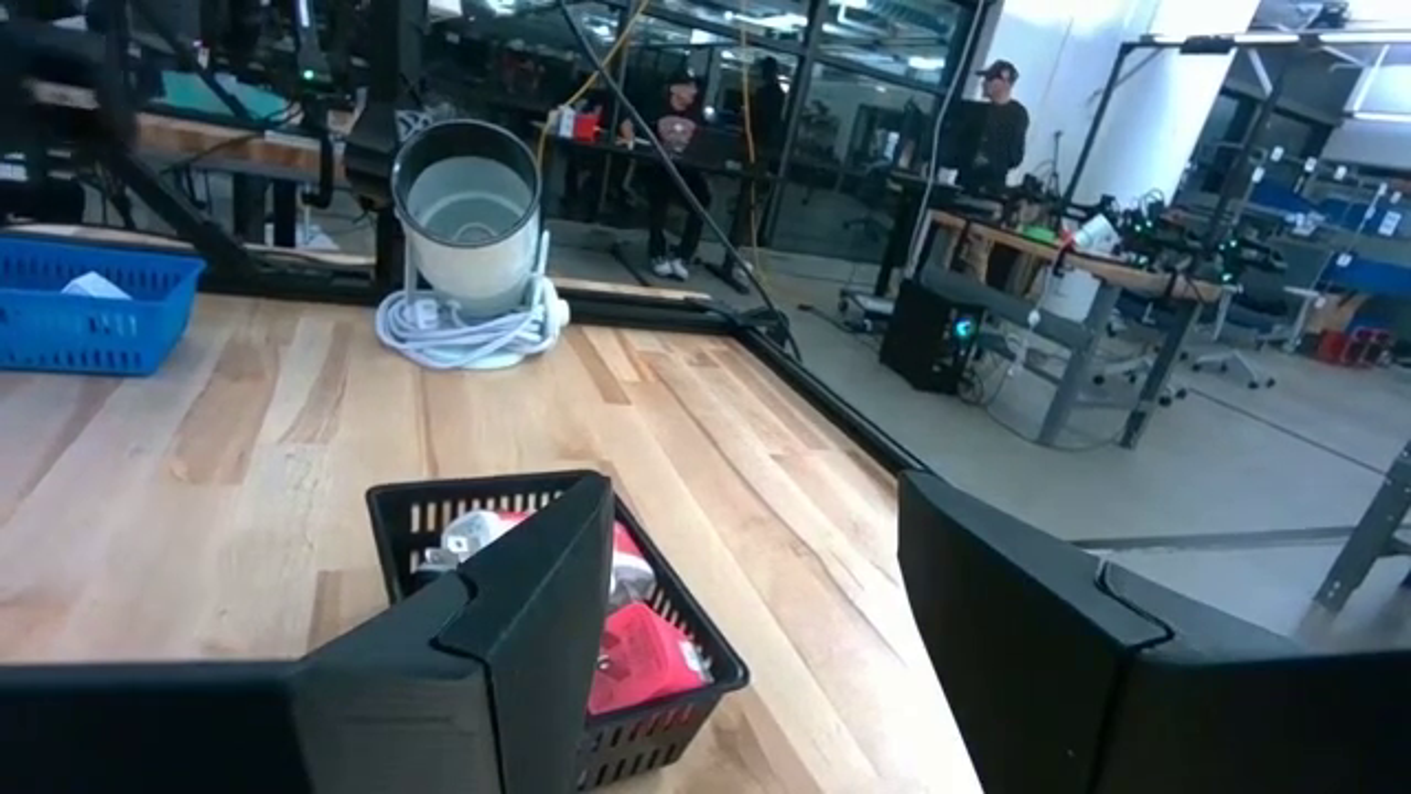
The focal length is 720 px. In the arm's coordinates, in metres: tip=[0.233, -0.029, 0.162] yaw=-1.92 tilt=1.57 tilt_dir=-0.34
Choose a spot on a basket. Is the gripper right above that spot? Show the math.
Basket: pixel (640, 737)
Spot straight below the gripper: below the picture
Error right in the picture ≈ -0.008 m
Error up in the picture ≈ 0.100 m
Picture right, in the arm's axes = (cos(yaw), sin(yaw)) = (cos(-1.92), sin(-1.92)) = (-0.342, -0.940)
Picture up, in the arm's axes = (-sin(yaw), cos(yaw)) = (0.940, -0.342)
Move = error right × picture right + error up × picture up = -0.008 × (-0.342, -0.940) + 0.100 × (0.940, -0.342) = (0.097, -0.027) m
Target = tip + move = (0.233, -0.029) + (0.097, -0.027) = (0.330, -0.056) m
Distance to move = √(0.097² + (-0.027)²) = 0.101 m
Lined up (within 0.02 m)? 0.101 ≥ 0.02, so no
